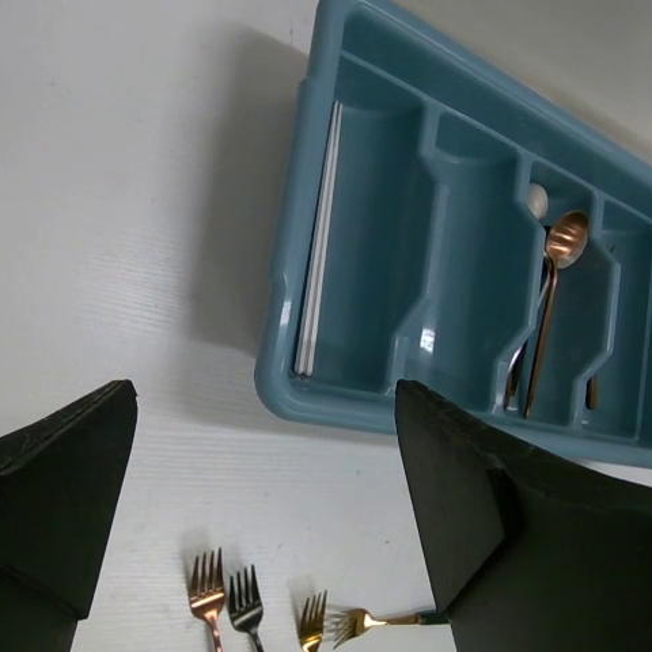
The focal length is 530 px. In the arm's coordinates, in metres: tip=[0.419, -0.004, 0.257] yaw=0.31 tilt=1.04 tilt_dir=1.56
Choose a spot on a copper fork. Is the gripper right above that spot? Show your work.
Copper fork: at (207, 580)
Spot straight below the gripper: (103, 379)
Offset right in the picture ~ 0.078 m
Offset up in the picture ~ -0.150 m
Picture right, in the arm's axes = (cos(yaw), sin(yaw)) = (cos(0.31), sin(0.31)) = (0.952, 0.305)
Picture up, in the arm's axes = (-sin(yaw), cos(yaw)) = (-0.305, 0.952)
Move = offset right * picture right + offset up * picture up = 0.078 * (0.952, 0.305) + (-0.150) * (-0.305, 0.952) = (0.120, -0.119) m
Goal = tip + move = (0.419, -0.004) + (0.120, -0.119) = (0.539, -0.123) m
Distance to move = sqrt(0.120**2 + (-0.119)**2) = 0.169 m
Lined up (within 0.02 m)? 0.169 >= 0.02, so no
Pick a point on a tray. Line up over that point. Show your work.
Tray: at (431, 288)
Spot straight below the gripper: (103, 379)
Offset right in the picture ~ 0.224 m
Offset up in the picture ~ 0.068 m
Picture right, in the arm's axes = (cos(yaw), sin(yaw)) = (cos(0.31), sin(0.31)) = (0.952, 0.305)
Picture up, in the arm's axes = (-sin(yaw), cos(yaw)) = (-0.305, 0.952)
Move = offset right * picture right + offset up * picture up = 0.224 * (0.952, 0.305) + 0.068 * (-0.305, 0.952) = (0.193, 0.133) m
Goal = tip + move = (0.419, -0.004) + (0.193, 0.133) = (0.612, 0.129) m
Distance to move = sqrt(0.193**2 + 0.133**2) = 0.234 m
Lined up already (within 0.02 m)? 0.234 >= 0.02, so no
